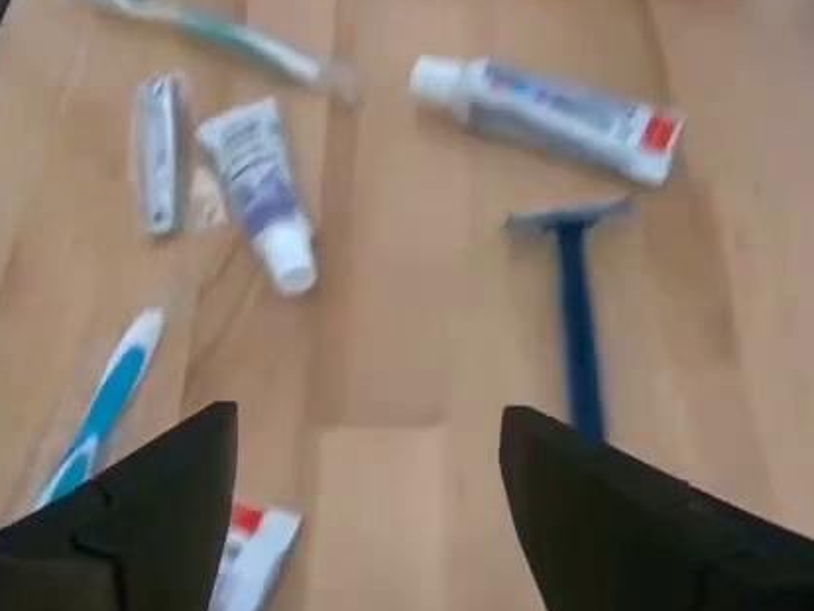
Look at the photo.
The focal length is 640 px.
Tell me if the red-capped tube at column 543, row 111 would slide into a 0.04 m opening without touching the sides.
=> yes
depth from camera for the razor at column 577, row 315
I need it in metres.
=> 0.210 m
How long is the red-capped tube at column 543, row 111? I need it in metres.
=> 0.102 m
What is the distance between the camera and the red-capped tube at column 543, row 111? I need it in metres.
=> 0.236 m
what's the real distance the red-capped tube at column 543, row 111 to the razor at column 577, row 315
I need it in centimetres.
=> 8.1 cm
